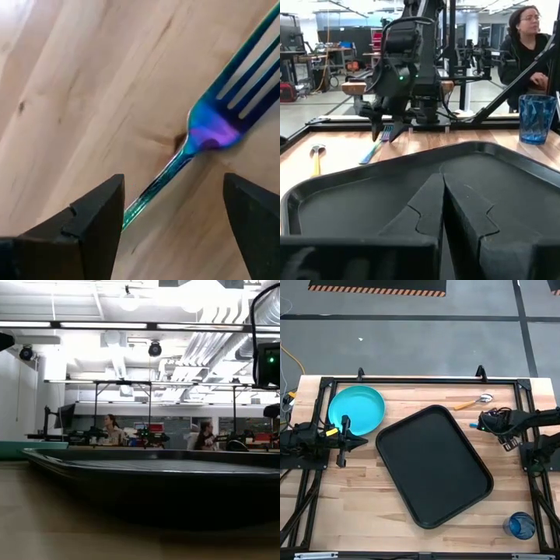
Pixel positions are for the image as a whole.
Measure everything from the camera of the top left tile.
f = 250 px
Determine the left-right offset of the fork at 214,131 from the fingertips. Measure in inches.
0.6 right
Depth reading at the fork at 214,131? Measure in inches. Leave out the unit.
4.2
